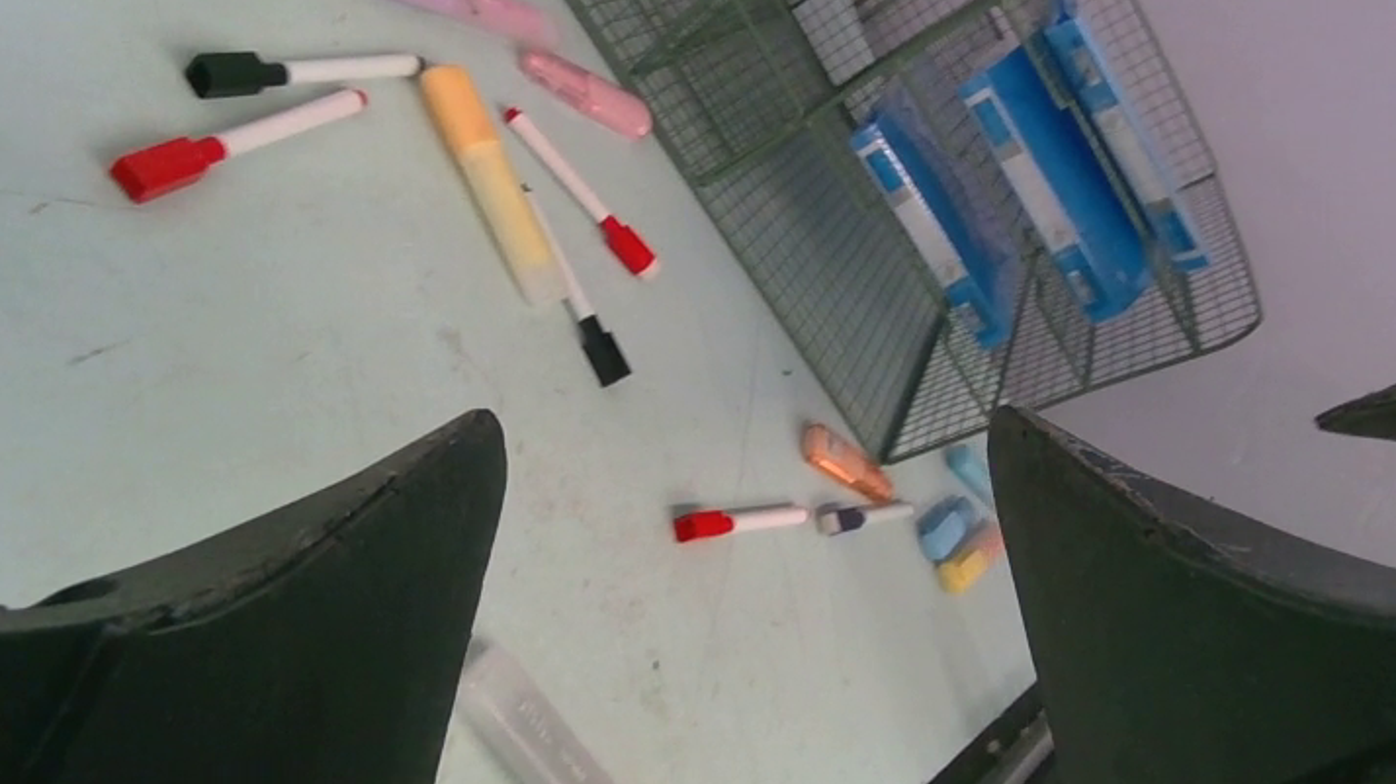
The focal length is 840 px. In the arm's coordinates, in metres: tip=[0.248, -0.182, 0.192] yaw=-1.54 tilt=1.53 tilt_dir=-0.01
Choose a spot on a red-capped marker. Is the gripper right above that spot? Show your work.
Red-capped marker: at (163, 167)
Going straight down, the gripper lands at: (275, 634)
Error right in the image ~ -0.084 m
Error up in the image ~ 0.127 m
Image right, in the arm's axes = (cos(yaw), sin(yaw)) = (cos(-1.54), sin(-1.54)) = (0.031, -1.000)
Image up, in the arm's axes = (-sin(yaw), cos(yaw)) = (1.000, 0.031)
Move = error right * image right + error up * image up = -0.084 * (0.031, -1.000) + 0.127 * (1.000, 0.031) = (0.124, 0.088) m
Target = tip + move = (0.248, -0.182) + (0.124, 0.088) = (0.372, -0.094) m
Length of the move = sqrt(0.124**2 + 0.088**2) = 0.152 m
Lined up (within 0.02 m)? 0.152 >= 0.02, so no
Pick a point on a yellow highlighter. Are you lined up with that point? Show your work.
Yellow highlighter: at (462, 118)
Going straight down, the gripper lands at: (275, 634)
Error right in the image ~ 0.003 m
Error up in the image ~ 0.222 m
Image right, in the arm's axes = (cos(yaw), sin(yaw)) = (cos(-1.54), sin(-1.54)) = (0.031, -1.000)
Image up, in the arm's axes = (-sin(yaw), cos(yaw)) = (1.000, 0.031)
Move = error right * image right + error up * image up = 0.003 * (0.031, -1.000) + 0.222 * (1.000, 0.031) = (0.222, 0.004) m
Target = tip + move = (0.248, -0.182) + (0.222, 0.004) = (0.470, -0.178) m
Length of the move = sqrt(0.222**2 + 0.004**2) = 0.222 m
Lined up (within 0.02 m)? 0.222 >= 0.02, so no
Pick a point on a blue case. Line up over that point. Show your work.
Blue case: at (1031, 131)
Going straight down, the gripper lands at: (275, 634)
Error right in the image ~ 0.239 m
Error up in the image ~ 0.284 m
Image right, in the arm's axes = (cos(yaw), sin(yaw)) = (cos(-1.54), sin(-1.54)) = (0.031, -1.000)
Image up, in the arm's axes = (-sin(yaw), cos(yaw)) = (1.000, 0.031)
Move = error right * image right + error up * image up = 0.239 * (0.031, -1.000) + 0.284 * (1.000, 0.031) = (0.291, -0.230) m
Target = tip + move = (0.248, -0.182) + (0.291, -0.230) = (0.539, -0.412) m
Length of the move = sqrt(0.291**2 + (-0.230)**2) = 0.371 m
Already lined up (within 0.02 m)? 0.371 >= 0.02, so no
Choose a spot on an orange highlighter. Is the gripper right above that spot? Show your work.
Orange highlighter: at (835, 458)
Going straight down, the gripper lands at: (275, 634)
Error right in the image ~ 0.282 m
Error up in the image ~ 0.162 m
Image right, in the arm's axes = (cos(yaw), sin(yaw)) = (cos(-1.54), sin(-1.54)) = (0.031, -1.000)
Image up, in the arm's axes = (-sin(yaw), cos(yaw)) = (1.000, 0.031)
Move = error right * image right + error up * image up = 0.282 * (0.031, -1.000) + 0.162 * (1.000, 0.031) = (0.171, -0.277) m
Target = tip + move = (0.248, -0.182) + (0.171, -0.277) = (0.419, -0.459) m
Length of the move = sqrt(0.171**2 + (-0.277)**2) = 0.326 m
Lined up (within 0.02 m)? 0.326 >= 0.02, so no
